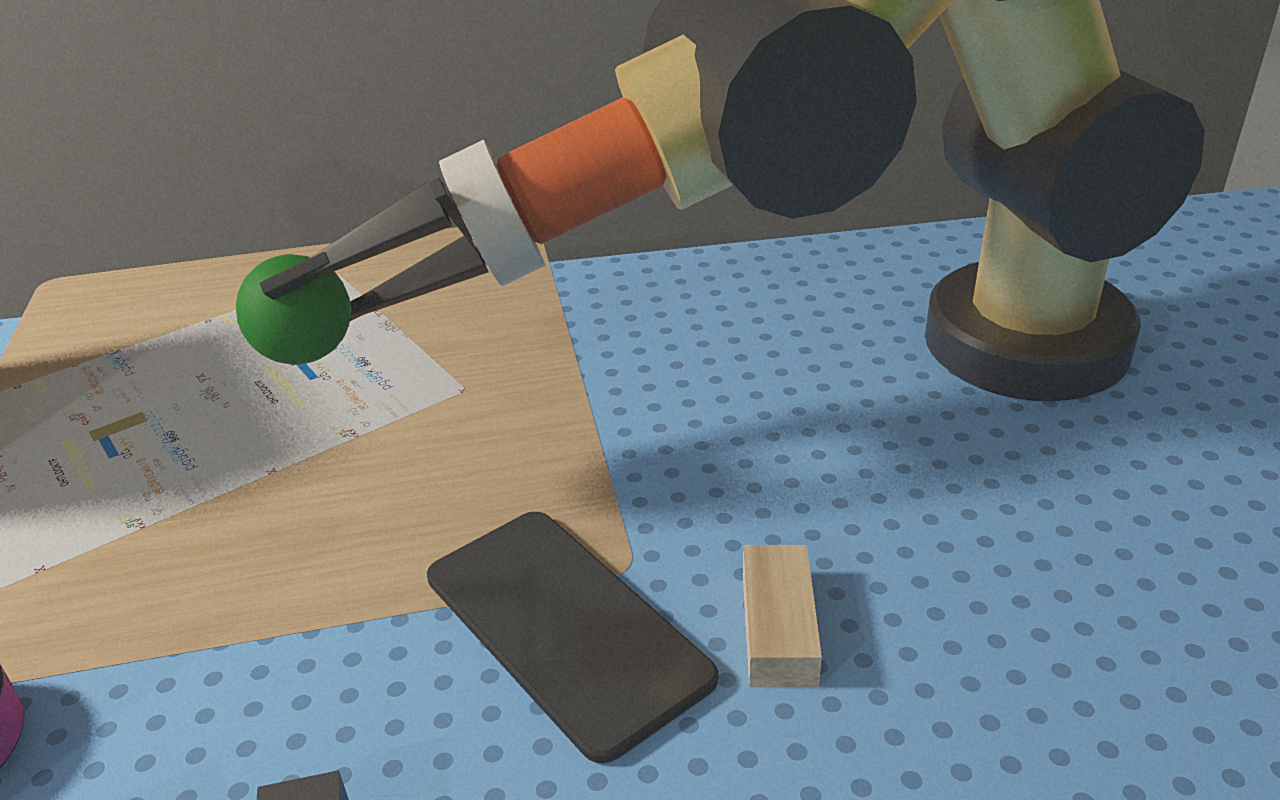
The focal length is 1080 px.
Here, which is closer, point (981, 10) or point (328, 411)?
point (981, 10)

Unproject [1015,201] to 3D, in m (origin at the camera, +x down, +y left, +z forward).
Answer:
(-0.118, -0.223, 0.639)

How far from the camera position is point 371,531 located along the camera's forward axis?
24.29 inches

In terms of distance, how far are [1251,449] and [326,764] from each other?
1.803 ft

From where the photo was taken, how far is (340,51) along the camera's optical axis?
3.597 feet

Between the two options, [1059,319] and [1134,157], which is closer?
[1134,157]

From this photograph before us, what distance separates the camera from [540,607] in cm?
55.3

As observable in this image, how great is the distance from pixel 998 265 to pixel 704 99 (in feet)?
0.89

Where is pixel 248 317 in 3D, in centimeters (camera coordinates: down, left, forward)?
(-4.1, 19.3, 53.3)

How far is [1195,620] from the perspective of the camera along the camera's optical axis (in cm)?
54.0

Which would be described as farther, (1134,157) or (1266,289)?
(1266,289)

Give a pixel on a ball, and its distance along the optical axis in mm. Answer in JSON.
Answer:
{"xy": [293, 314], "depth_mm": 529}

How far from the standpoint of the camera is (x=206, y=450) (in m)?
0.69

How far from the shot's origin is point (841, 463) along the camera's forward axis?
0.65 m

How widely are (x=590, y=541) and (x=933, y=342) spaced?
0.28 meters

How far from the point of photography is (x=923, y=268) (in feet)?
2.75

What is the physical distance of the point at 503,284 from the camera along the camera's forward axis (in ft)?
1.81

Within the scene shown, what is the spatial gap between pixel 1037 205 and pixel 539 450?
32.8 centimetres
